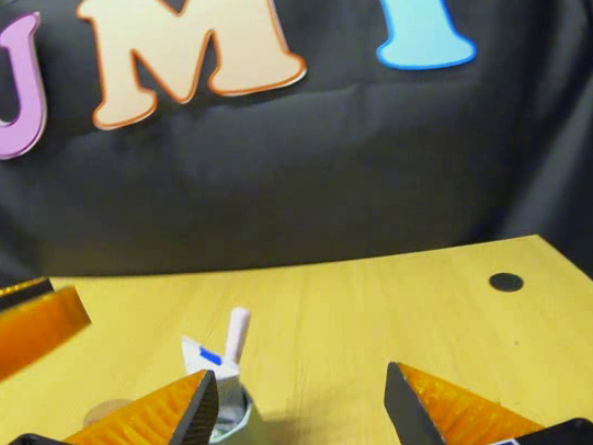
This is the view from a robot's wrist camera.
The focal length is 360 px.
Which of these is closer to the viewer: the spot at pixel (565, 135) or the spot at pixel (232, 345)?
Answer:
spot at pixel (232, 345)
Determine whether the spot at pixel (57, 186) is positioned at a distance of less than 0.4 metres from the camera.
Answer:
No.
Kindly provide the distance between the spot at pixel (123, 288) and the spot at pixel (180, 144). I need it in m. Roughly is fine. Digits only.
Answer:
0.33
How far into the scene is the spot at pixel (123, 288), counting from the camera in m? Roughly is fine. Digits only.
Answer:
0.60
Which is farther away in this picture, the spot at pixel (75, 269) or the spot at pixel (180, 144)?
Answer:
spot at pixel (75, 269)
Checking: how far is the spot at pixel (57, 186) from the spot at pixel (232, 345) in m? Roughly is fine. Digits only.
Answer:
0.58
What depth would a depth sensor at the camera report for the spot at pixel (270, 127) in m? Roughly is fine. Digits only.
Answer:
0.52
